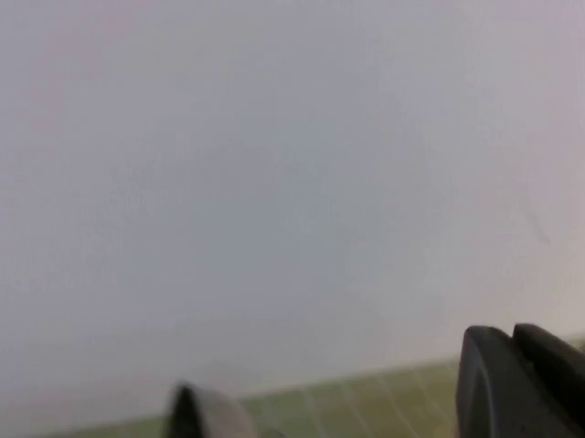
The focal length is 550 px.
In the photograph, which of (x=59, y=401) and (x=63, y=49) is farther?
(x=59, y=401)

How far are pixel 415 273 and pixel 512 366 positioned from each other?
20.28 inches

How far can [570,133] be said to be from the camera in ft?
1.78

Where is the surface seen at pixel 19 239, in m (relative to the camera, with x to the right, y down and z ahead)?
(-0.207, 0.010, 0.428)

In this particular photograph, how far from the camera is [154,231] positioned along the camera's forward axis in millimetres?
467

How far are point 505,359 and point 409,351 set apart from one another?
605 millimetres

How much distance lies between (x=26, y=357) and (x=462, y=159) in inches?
17.35

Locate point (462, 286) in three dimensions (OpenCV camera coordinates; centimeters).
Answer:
(19.8, 6.9, 63.5)

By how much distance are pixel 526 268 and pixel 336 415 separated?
0.912 feet

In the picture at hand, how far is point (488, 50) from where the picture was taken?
0.45m

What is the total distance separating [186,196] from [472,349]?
0.37 m

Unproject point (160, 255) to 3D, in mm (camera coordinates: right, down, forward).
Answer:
(-113, 26, 485)

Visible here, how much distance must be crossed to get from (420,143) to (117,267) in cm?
28.7

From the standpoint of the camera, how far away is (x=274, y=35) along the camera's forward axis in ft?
1.32

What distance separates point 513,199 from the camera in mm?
576

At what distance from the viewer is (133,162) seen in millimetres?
424

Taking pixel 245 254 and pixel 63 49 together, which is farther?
pixel 245 254

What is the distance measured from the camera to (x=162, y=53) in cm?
38.4

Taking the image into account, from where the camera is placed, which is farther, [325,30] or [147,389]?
[147,389]

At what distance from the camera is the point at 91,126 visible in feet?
1.30

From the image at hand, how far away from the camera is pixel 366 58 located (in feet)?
1.40
